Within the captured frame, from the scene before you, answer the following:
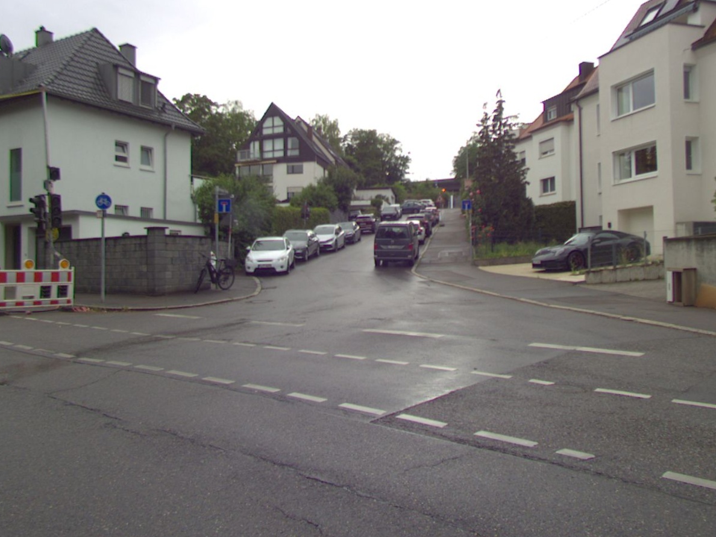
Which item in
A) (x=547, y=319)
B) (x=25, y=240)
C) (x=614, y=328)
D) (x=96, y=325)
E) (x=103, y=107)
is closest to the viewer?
(x=614, y=328)

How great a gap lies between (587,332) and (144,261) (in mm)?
12679

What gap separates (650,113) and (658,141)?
1.36m

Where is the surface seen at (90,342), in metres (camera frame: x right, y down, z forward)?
(-4.51, 1.20, 10.21)

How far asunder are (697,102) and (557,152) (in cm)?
1883

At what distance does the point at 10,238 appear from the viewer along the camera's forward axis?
83.8ft

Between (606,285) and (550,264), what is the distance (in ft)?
12.4

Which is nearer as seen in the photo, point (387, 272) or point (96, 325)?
point (96, 325)

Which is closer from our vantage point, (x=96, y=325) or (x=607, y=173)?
(x=96, y=325)

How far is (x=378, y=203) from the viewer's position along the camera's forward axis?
77.0m

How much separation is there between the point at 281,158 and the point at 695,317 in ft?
202

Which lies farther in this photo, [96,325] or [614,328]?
[96,325]

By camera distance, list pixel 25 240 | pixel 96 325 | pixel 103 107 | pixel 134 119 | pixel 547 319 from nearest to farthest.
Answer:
pixel 547 319 → pixel 96 325 → pixel 25 240 → pixel 103 107 → pixel 134 119

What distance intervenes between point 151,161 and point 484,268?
16.5 meters

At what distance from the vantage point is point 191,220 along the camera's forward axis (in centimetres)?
3121

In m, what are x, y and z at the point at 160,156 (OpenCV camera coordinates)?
(-9.71, -5.37, 29.34)

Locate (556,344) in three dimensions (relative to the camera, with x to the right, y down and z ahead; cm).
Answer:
(284, 105, 864)

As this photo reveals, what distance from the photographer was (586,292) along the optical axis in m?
16.2

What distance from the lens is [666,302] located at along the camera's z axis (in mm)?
13817

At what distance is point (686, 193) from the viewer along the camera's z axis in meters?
24.7

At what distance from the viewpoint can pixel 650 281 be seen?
1781 centimetres

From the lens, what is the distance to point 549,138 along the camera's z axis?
4452 cm

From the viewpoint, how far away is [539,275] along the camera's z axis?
21.0 meters
